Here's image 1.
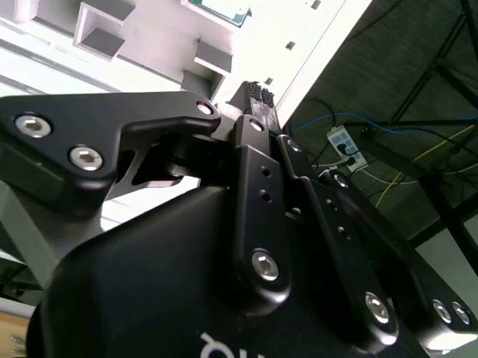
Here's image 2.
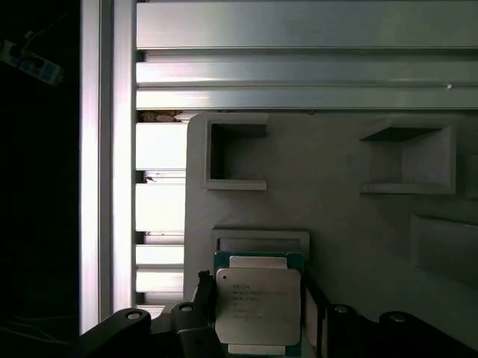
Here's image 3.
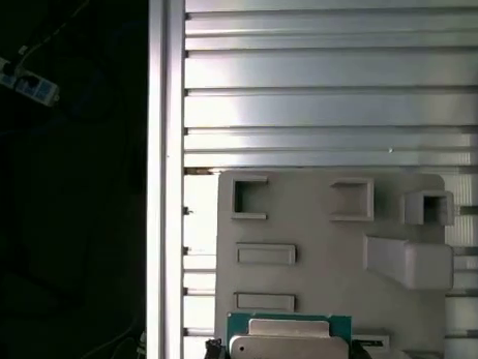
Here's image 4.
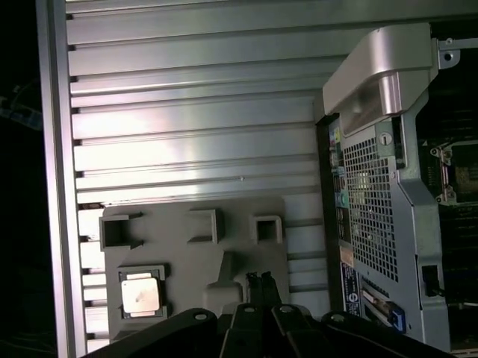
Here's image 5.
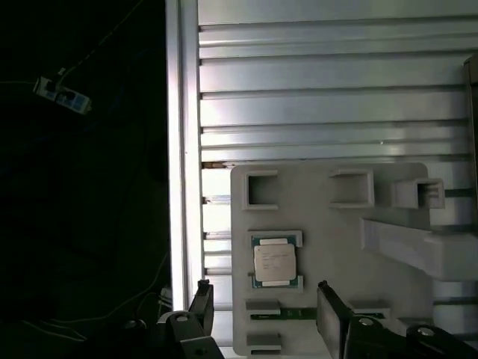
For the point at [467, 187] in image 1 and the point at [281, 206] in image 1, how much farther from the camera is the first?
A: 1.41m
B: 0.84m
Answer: A
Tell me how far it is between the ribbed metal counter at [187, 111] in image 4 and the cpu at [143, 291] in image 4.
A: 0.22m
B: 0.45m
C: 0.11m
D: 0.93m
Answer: A
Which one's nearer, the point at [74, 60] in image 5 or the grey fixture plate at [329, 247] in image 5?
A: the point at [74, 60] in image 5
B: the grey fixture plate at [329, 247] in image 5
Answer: B
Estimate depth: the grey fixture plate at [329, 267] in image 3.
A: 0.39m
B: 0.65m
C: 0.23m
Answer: A
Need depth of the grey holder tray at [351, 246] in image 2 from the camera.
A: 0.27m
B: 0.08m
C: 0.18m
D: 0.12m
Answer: C
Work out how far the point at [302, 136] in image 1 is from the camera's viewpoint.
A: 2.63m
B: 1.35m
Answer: B
